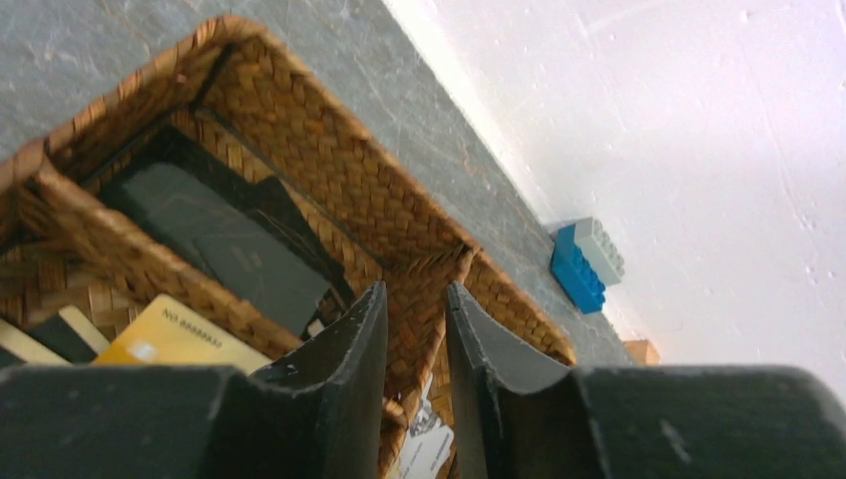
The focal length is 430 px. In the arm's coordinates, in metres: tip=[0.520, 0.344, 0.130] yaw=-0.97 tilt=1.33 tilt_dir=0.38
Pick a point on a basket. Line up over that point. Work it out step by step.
Basket: pixel (227, 87)
Going straight down, the gripper lands at: (278, 326)
Error right in the image ≈ -0.054 m
Error up in the image ≈ 0.100 m
Image right, in the arm's axes = (cos(yaw), sin(yaw)) = (cos(-0.97), sin(-0.97)) = (0.565, -0.825)
Image up, in the arm's axes = (-sin(yaw), cos(yaw)) = (0.825, 0.565)
Move = error right × image right + error up × image up = -0.054 × (0.565, -0.825) + 0.100 × (0.825, 0.565) = (0.052, 0.101) m
Target = tip + move = (0.520, 0.344) + (0.052, 0.101) = (0.572, 0.445) m
Length of the move = √(0.052² + 0.101²) = 0.114 m
Already lined up (within 0.02 m)? 0.114 ≥ 0.02, so no
